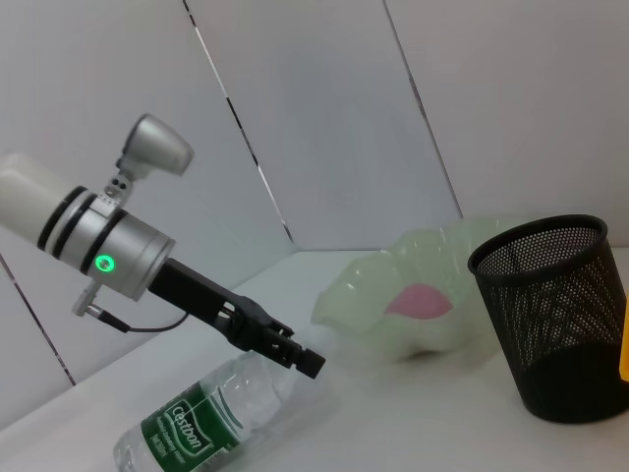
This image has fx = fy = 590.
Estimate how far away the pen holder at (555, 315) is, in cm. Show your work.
Physical size ≈ 12.9 cm
Edge pixels: (531, 222), (584, 423)
Size in the image = √((584 - 531)² + (423 - 222)²) = 208 px
Depth = focal length · physical size / size in the image = 590 · 12.9 / 208 = 36.6 cm
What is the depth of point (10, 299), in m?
0.811
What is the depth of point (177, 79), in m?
0.924
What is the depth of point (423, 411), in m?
0.438
